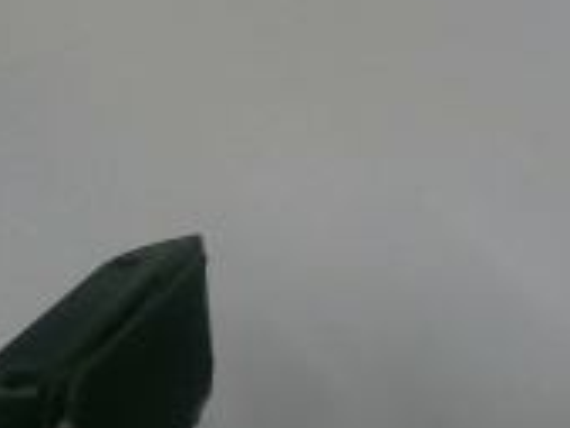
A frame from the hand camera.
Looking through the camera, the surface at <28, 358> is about 7.3 cm away.
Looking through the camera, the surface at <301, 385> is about 14.3 cm away.
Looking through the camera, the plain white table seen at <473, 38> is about 21.7 cm away.
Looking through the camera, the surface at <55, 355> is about 7.3 cm away.
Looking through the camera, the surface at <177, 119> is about 20.0 cm away.
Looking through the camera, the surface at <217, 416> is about 14.1 cm away.
